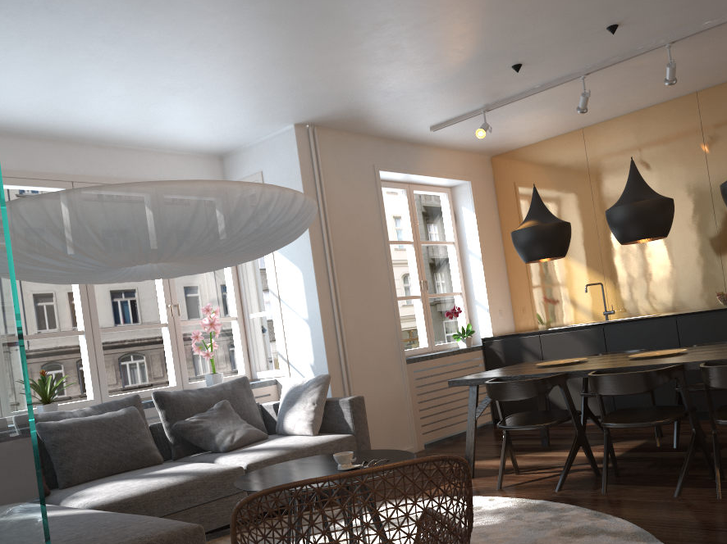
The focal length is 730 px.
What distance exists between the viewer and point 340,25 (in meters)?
4.15

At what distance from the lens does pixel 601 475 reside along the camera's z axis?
14.4ft

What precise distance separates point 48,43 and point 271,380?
3093 millimetres

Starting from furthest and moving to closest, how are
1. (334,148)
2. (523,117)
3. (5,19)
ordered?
(523,117) > (334,148) > (5,19)

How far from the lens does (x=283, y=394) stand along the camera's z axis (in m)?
5.21

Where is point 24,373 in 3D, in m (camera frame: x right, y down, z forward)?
(-0.55, 0.16, 1.16)

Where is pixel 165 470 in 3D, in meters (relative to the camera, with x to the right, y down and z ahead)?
(-1.16, 1.16, 4.17)

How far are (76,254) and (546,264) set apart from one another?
5.70 metres

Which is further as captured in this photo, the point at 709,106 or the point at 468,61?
the point at 709,106

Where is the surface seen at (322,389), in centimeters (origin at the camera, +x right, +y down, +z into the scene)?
(-29, 82, 503)

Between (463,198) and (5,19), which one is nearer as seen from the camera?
(5,19)

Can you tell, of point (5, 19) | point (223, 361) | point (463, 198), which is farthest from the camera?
point (223, 361)

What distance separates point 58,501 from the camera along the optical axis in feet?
12.4

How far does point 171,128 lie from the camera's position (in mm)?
5481

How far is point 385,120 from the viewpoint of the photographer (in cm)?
605

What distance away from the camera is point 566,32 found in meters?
4.71

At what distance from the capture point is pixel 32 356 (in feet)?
164

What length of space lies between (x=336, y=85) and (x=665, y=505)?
132 inches

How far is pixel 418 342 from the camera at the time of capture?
2037 inches

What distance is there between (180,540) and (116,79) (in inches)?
113

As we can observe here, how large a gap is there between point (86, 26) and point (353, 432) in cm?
292

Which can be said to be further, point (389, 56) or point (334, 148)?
point (334, 148)

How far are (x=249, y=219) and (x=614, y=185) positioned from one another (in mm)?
5199
